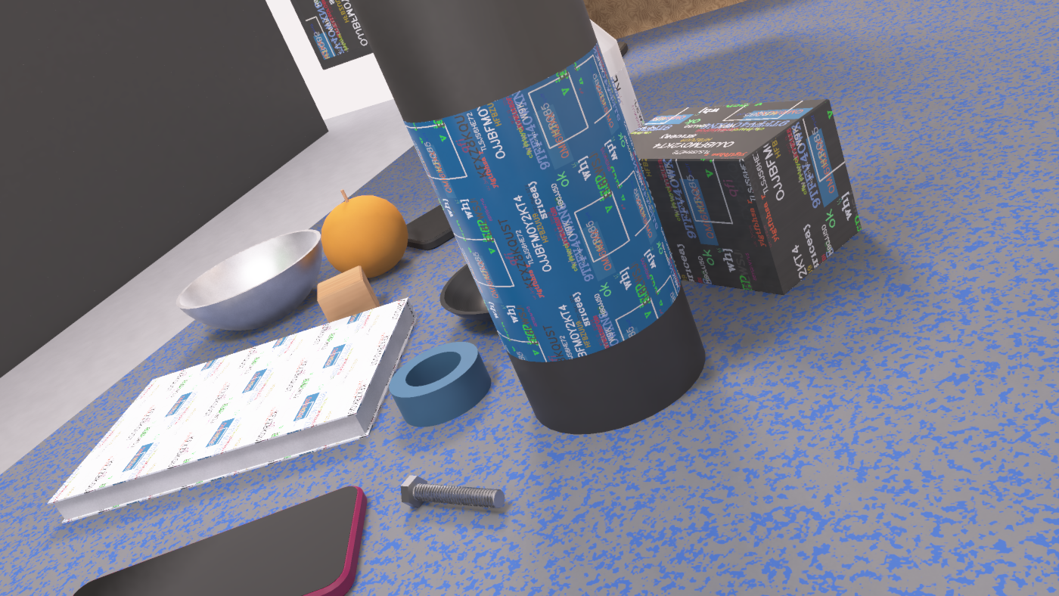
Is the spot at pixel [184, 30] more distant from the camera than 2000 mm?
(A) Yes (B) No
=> A
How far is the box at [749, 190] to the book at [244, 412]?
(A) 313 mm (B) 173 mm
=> A
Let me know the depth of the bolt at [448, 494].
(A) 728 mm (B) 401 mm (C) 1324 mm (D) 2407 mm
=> B
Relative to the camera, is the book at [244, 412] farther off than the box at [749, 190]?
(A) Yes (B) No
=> A
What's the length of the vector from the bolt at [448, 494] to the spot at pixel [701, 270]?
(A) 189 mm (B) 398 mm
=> A
